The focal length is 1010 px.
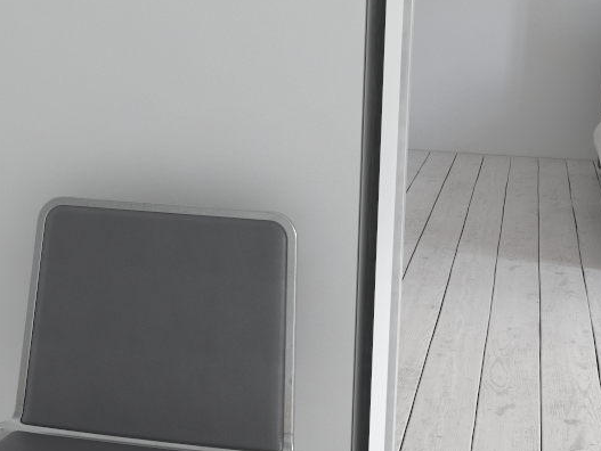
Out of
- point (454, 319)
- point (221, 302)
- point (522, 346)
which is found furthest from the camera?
point (454, 319)

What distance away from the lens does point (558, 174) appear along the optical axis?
5898 millimetres

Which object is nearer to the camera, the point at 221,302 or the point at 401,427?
the point at 221,302

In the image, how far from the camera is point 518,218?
4860mm

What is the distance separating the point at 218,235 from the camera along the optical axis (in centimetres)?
155

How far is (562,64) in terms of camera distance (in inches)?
248

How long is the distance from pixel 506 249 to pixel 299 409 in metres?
2.73

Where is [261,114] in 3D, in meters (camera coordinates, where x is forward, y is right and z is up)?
(1.62, -0.06, 0.18)

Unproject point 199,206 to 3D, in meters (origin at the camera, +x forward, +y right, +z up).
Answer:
(1.56, -0.16, 0.03)

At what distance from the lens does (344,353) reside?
1.69m

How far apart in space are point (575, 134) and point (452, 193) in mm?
1426

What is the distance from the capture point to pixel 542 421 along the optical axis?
2.67 m

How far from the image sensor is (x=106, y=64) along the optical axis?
5.44 ft

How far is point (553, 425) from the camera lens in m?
2.66

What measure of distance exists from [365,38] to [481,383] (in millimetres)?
1601

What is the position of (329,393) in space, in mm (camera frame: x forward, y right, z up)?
(1711, 49, -284)

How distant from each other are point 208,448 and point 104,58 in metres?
0.65

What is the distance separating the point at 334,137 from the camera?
5.26ft

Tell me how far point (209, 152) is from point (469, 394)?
1464mm

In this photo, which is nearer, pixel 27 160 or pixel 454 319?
pixel 27 160

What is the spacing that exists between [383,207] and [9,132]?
25.3 inches

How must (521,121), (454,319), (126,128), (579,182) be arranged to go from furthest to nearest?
(521,121), (579,182), (454,319), (126,128)

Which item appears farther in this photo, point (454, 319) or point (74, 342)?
point (454, 319)
